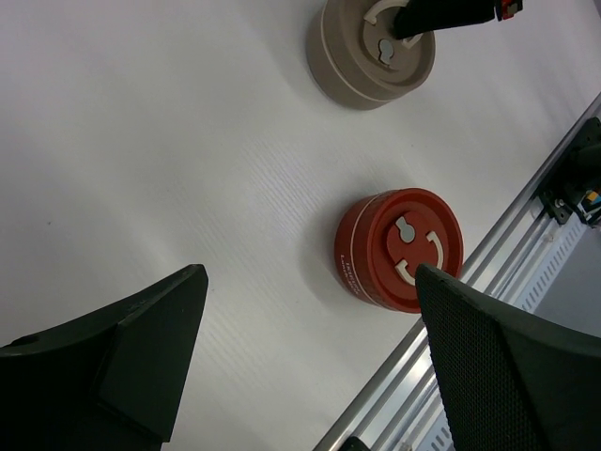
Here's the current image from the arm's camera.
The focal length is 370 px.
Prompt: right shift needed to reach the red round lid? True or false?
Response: True

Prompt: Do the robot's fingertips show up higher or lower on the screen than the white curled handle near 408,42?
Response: Lower

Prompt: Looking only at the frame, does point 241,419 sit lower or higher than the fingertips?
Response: Lower

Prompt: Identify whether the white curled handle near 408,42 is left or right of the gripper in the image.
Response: Right

